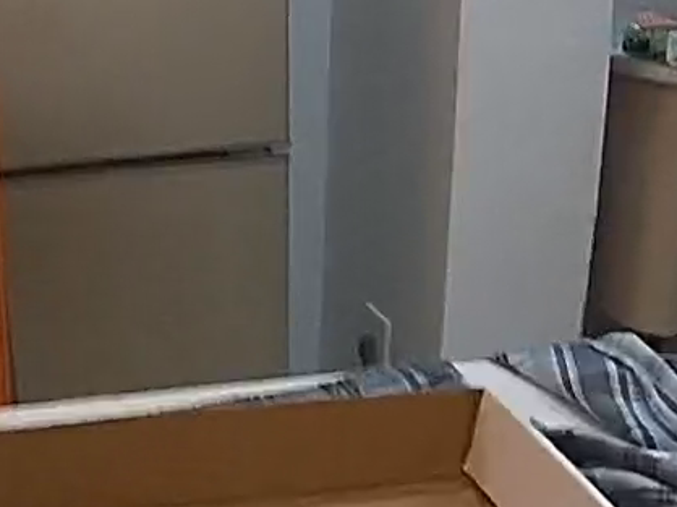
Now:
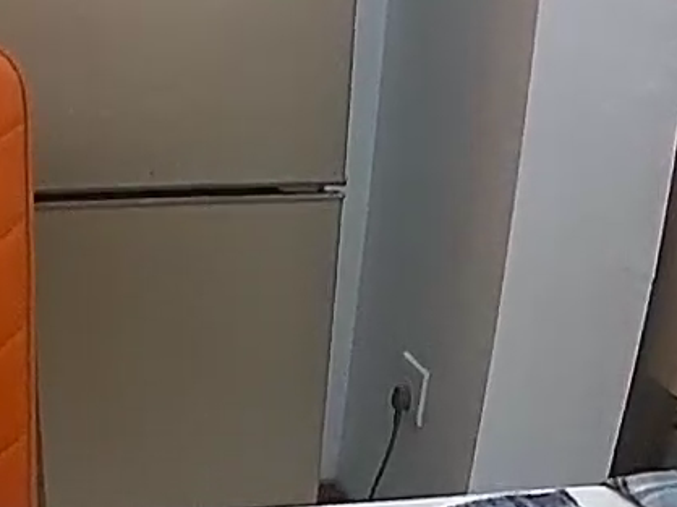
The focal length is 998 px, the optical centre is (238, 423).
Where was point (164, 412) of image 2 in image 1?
[138, 365]
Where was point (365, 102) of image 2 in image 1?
[316, 73]
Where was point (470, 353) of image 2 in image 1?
[426, 298]
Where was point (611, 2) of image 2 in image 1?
out of view
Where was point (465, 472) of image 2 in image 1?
hidden
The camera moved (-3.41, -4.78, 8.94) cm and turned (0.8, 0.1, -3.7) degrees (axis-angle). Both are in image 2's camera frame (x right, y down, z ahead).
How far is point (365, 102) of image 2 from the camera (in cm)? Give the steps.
Same point in image 1: (316, 73)
Lens distortion: too large to triangulate
Estimated depth ≈ 151.0 cm
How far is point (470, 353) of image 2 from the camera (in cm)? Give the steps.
Same point in image 1: (426, 298)
Lens distortion: small
With the camera's turn undone = (426, 298) rotated by (-0.8, -0.1, 3.7) degrees = (431, 324)
Shift in x = 431 - 470 = -39 px
Pixels from centre = 431 - 238 = 193 px
Depth = (focal length * move right - pixels from centre * move ahead) / shift = (998 * (-3.41) - 193 * 8.94) / (-39) = (-3403.18 - 1725.42) / (-39) = -5128.6 / (-39) = 131.5 cm
